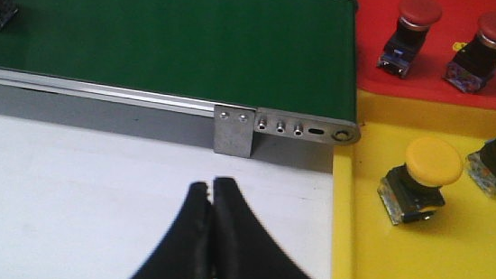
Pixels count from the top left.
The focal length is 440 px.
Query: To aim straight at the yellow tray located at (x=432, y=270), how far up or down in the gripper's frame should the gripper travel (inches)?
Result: Go 6.6 in down.
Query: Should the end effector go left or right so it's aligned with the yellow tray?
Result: Right, as far as I can tell.
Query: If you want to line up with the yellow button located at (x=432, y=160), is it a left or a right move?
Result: Right, I think.
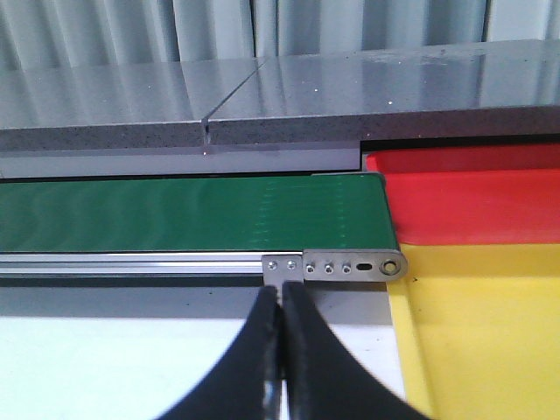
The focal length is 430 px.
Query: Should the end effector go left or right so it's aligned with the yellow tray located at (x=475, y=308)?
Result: Right, as far as I can tell.
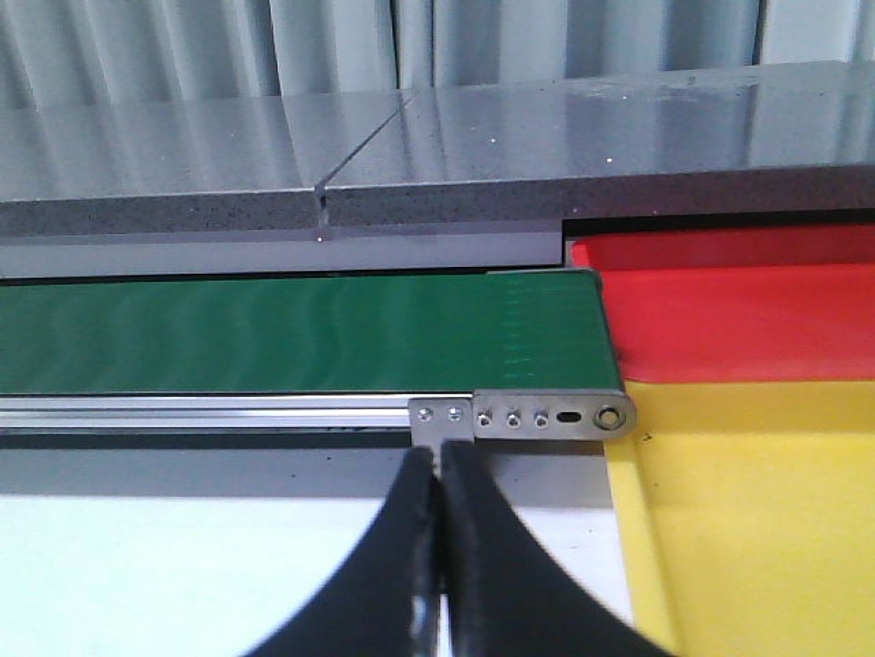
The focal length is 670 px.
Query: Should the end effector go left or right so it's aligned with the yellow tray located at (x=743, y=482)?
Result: Right, as far as I can tell.
